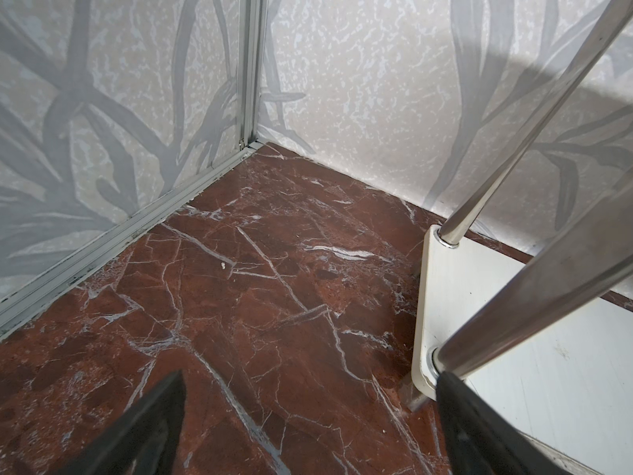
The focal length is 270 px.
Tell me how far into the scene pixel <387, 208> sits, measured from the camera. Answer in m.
0.465 m
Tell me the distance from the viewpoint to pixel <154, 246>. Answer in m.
0.297 m
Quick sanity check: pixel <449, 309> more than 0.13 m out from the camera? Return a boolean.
True
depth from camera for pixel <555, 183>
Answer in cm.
43.4 cm
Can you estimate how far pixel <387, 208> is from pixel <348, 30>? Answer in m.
0.269 m
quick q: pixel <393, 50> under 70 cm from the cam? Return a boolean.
True
